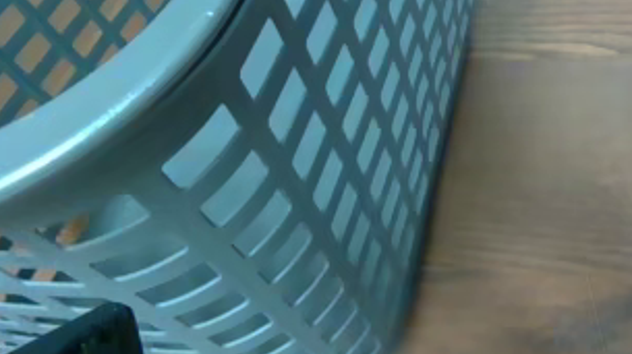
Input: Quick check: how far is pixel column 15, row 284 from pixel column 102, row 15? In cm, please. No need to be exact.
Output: 30cm
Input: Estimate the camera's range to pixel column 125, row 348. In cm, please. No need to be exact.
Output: 11cm
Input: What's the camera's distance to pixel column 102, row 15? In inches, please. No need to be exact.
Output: 20in
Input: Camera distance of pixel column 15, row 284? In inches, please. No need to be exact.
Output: 10in
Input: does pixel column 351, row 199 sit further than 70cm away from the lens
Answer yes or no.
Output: No
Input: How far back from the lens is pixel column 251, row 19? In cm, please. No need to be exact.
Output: 19cm
